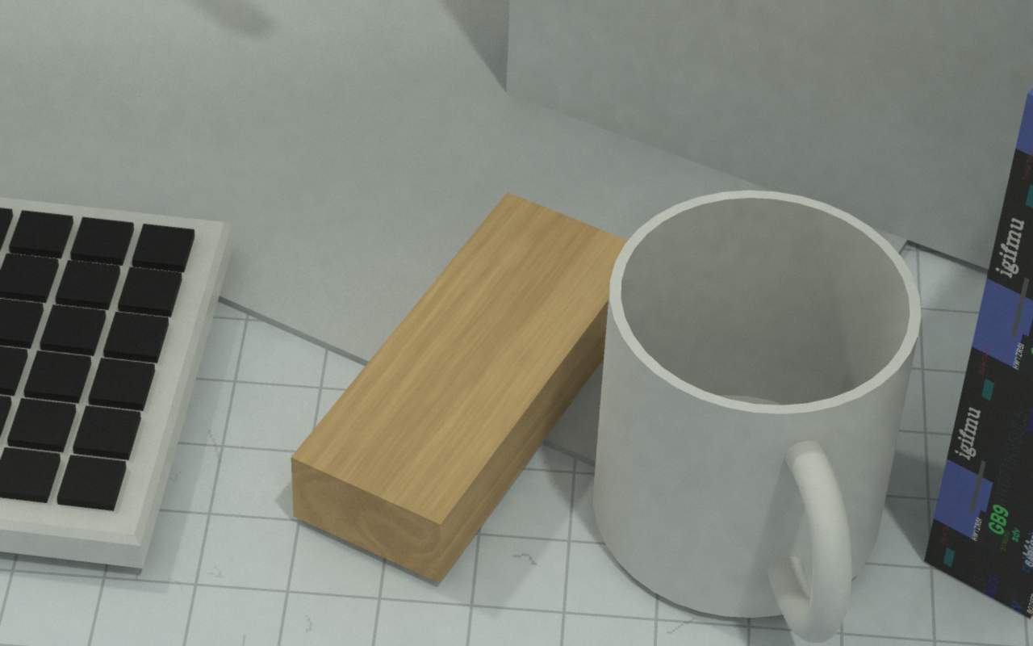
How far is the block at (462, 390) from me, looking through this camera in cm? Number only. 79
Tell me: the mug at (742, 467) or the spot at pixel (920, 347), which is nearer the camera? mug at (742, 467)
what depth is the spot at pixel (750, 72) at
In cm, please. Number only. 86
